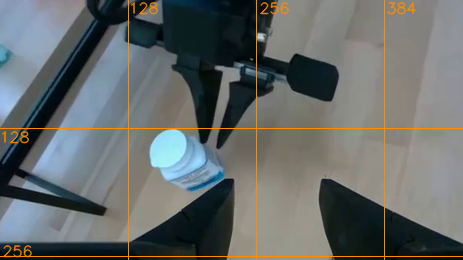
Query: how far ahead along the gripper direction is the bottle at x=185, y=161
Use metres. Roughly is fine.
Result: 0.13 meters
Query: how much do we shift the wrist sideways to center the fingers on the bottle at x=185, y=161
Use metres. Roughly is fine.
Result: left 0.07 meters
